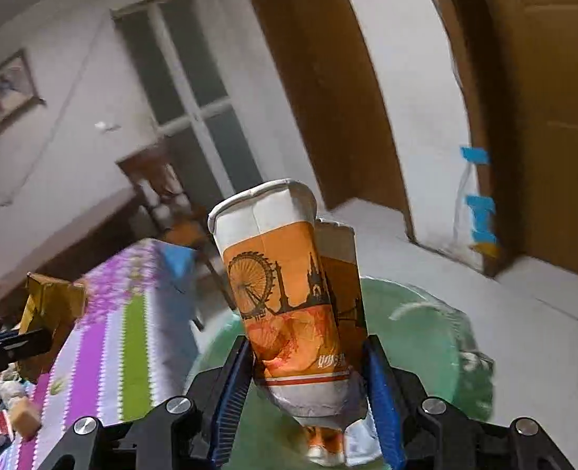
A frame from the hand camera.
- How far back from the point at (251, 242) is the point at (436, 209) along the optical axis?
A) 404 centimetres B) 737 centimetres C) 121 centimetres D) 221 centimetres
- C
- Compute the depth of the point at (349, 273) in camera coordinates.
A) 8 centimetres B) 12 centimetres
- B
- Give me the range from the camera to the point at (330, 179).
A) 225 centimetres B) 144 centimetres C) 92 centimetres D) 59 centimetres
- A
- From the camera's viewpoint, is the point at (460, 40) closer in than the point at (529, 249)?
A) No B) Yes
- B
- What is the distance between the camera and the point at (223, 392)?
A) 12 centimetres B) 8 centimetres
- B
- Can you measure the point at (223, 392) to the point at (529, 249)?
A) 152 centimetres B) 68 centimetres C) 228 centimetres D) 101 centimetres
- A
